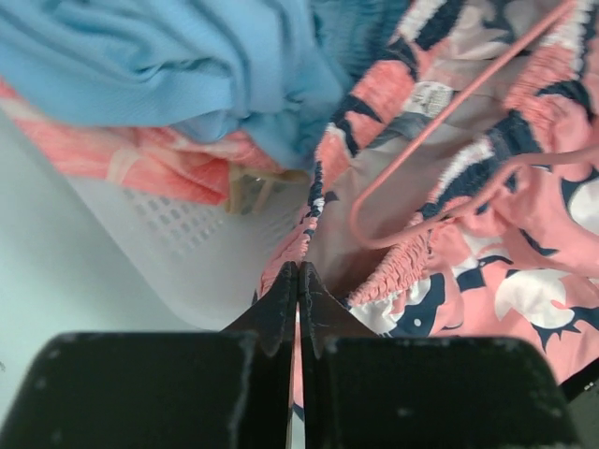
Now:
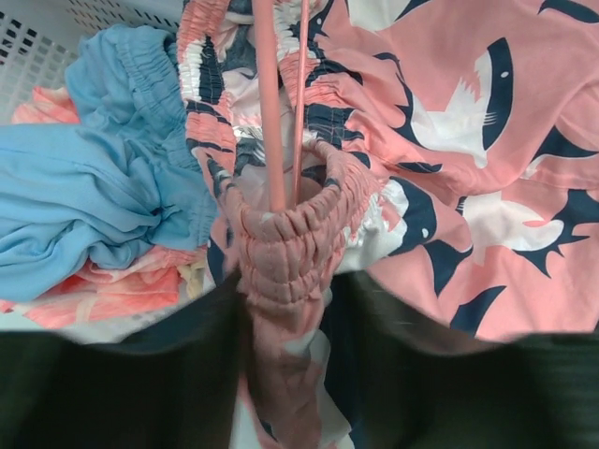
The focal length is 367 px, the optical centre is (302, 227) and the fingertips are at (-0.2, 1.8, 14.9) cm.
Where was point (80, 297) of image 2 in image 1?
[117, 144]
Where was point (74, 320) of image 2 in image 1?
[104, 175]
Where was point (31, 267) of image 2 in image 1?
[106, 83]
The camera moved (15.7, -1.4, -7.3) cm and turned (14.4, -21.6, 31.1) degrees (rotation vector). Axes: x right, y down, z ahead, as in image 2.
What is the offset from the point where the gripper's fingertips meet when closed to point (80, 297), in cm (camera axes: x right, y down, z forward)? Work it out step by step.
Match in image 1: (117, 144)
Lens distortion: small
With the camera's turn undone = (117, 144) rotated by (-14.4, 21.6, -31.1) degrees = (273, 299)
Parallax in x = 273 - 80 = 193 px
Pixels from centre = 273 - 302 = -29 px
Depth = (focal length * move right - pixels from centre * move ahead) / parallax = (367 * 15.7 - (-29) * (-7.3)) / 193 = (5761.9 - 211.7) / 193 = 5550.2 / 193 = 28.8 cm
Right of the camera: about -17.7 cm
Down from the camera: about 5.6 cm
Offset = (right, down, depth) - fingertips = (-17.7, 5.6, 28.8) - (-0.2, 1.8, 14.9) = (-17.5, 3.8, 13.9) cm
Is that point where the fingertips would close? no
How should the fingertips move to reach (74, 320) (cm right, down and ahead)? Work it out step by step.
Match in image 1: (104, 175)
Lens distortion: small
With the camera's turn undone = (104, 175) rotated by (-14.4, 21.6, -31.1) degrees = (276, 330)
Parallax in x = 276 - 74 = 202 px
Pixels from centre = 276 - 302 = -26 px
Depth = (focal length * move right - pixels from centre * move ahead) / parallax = (367 * 15.7 - (-26) * (-7.3)) / 202 = (5761.9 - 189.8) / 202 = 5572.1 / 202 = 27.6 cm
Right of the camera: about -17.4 cm
Down from the camera: about 7.1 cm
Offset = (right, down, depth) - fingertips = (-17.4, 7.1, 27.6) - (-0.2, 1.8, 14.9) = (-17.2, 5.3, 12.7) cm
Is that point where the fingertips would close? no
